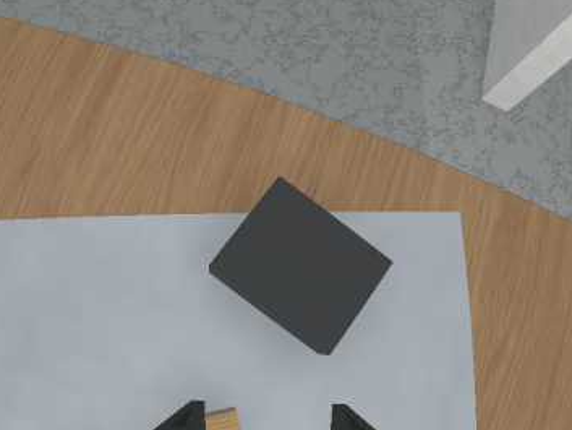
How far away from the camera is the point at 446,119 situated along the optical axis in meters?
1.499

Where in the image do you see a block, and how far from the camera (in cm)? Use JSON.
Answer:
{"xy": [222, 425], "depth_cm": 31.7}

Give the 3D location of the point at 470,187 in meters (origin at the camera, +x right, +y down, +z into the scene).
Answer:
(0.155, -0.024, 0.416)

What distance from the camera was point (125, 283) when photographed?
35.3 cm

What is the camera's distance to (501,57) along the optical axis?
4.782 ft

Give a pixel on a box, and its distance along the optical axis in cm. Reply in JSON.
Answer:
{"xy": [300, 266], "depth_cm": 33.8}

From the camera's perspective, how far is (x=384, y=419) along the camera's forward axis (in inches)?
14.00

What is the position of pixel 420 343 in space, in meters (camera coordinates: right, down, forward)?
(0.103, 0.096, 0.374)

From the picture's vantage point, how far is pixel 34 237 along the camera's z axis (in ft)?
1.151

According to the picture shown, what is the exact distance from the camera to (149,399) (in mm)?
335

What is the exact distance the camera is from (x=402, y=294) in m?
0.382

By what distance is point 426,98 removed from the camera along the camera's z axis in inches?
59.32
